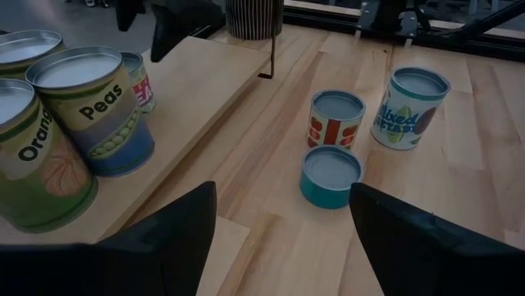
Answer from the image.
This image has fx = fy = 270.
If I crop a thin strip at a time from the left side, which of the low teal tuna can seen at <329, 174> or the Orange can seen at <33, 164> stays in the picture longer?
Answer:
The low teal tuna can
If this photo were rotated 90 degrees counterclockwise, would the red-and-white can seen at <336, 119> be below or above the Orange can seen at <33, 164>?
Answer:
Above
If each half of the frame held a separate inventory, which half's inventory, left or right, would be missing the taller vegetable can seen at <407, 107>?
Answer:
Left
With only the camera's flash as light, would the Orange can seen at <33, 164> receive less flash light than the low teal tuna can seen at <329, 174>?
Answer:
No
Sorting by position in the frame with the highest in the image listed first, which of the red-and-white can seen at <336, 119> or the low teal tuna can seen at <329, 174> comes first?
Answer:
The red-and-white can
